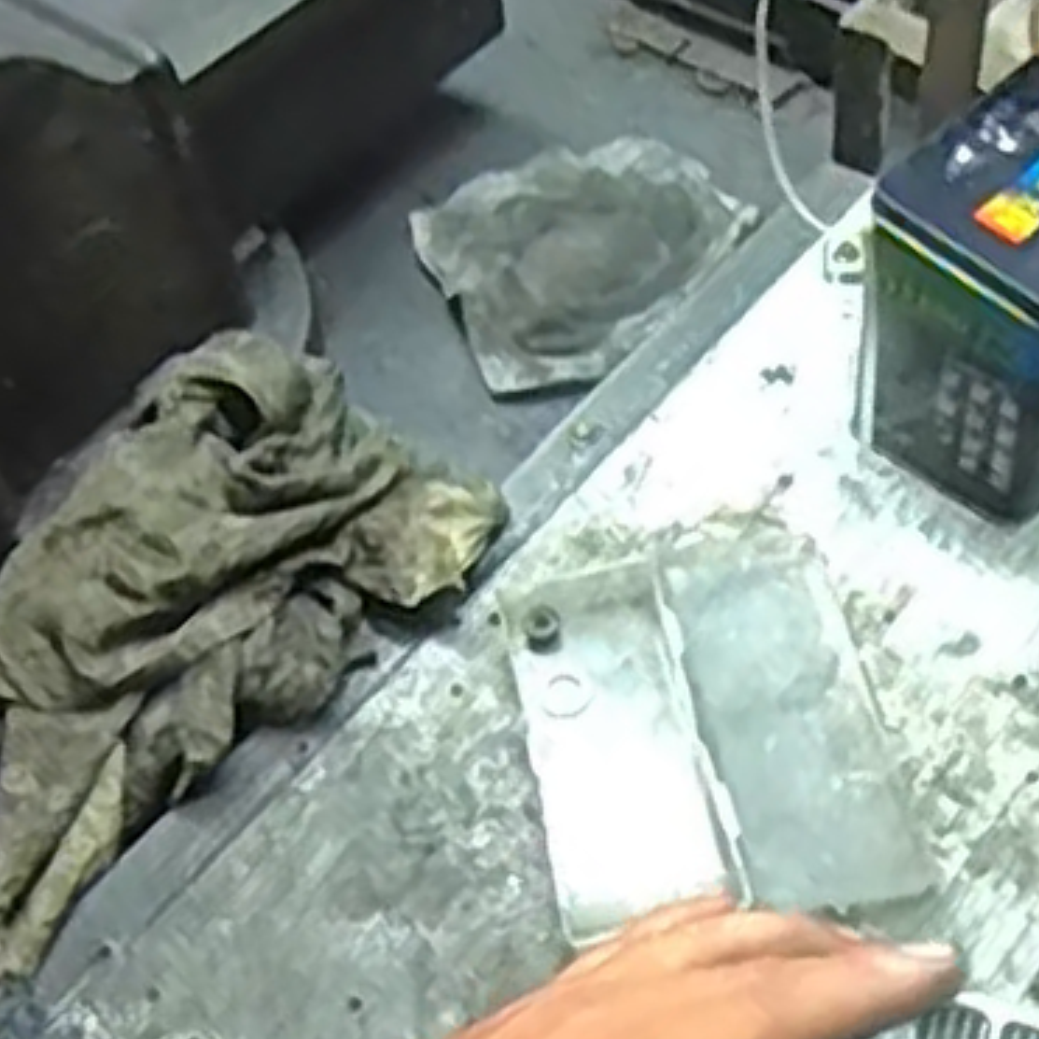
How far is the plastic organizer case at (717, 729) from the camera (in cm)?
63.3
